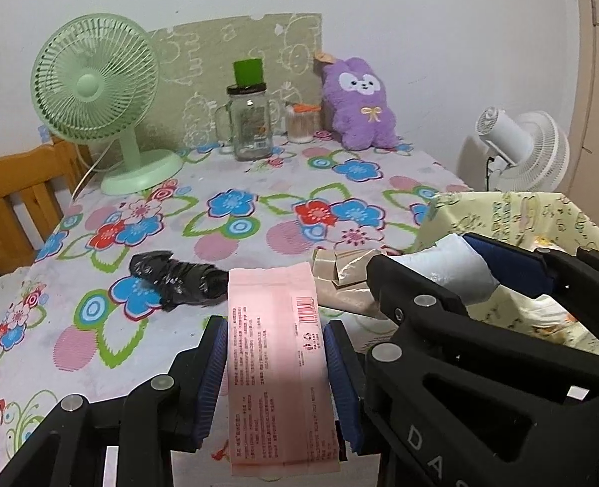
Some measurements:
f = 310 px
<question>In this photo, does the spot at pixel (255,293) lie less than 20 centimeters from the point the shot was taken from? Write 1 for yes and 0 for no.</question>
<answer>1</answer>
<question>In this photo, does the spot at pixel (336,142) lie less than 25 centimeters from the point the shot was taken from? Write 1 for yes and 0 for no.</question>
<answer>0</answer>
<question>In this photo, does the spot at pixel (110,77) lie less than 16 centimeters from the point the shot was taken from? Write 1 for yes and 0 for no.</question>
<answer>0</answer>
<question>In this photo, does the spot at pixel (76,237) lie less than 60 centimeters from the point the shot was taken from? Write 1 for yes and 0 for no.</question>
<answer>1</answer>
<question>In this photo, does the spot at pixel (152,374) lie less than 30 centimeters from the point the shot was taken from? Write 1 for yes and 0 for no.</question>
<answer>1</answer>
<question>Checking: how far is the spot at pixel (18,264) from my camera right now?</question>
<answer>63.7 centimeters</answer>
